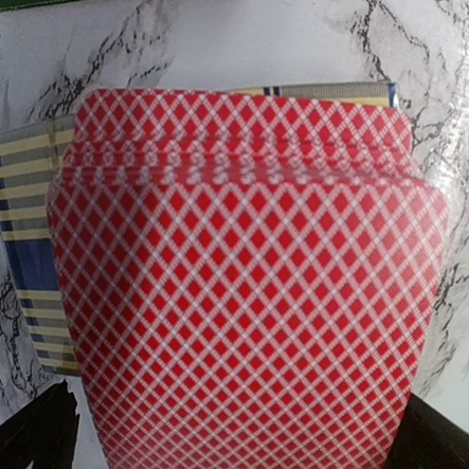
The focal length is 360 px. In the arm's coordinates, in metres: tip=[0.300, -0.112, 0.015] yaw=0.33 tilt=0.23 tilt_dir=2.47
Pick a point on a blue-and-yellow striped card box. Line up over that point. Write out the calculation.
Blue-and-yellow striped card box: at (24, 156)
Going straight down, the gripper lands at: (227, 388)
Offset right in the picture ≈ -0.042 m
Offset up in the picture ≈ 0.072 m
Picture right, in the arm's axes = (cos(yaw), sin(yaw)) = (cos(0.33), sin(0.33)) = (0.946, 0.324)
Picture up, in the arm's axes = (-sin(yaw), cos(yaw)) = (-0.324, 0.946)
Move = offset right × picture right + offset up × picture up = -0.042 × (0.946, 0.324) + 0.072 × (-0.324, 0.946) = (-0.063, 0.055) m
New position = tip + move = (0.300, -0.112) + (-0.063, 0.055) = (0.237, -0.057) m
Distance to move = √((-0.063)² + 0.055²) = 0.084 m
Already lined up (within 0.02 m)? 0.084 ≥ 0.02, so no
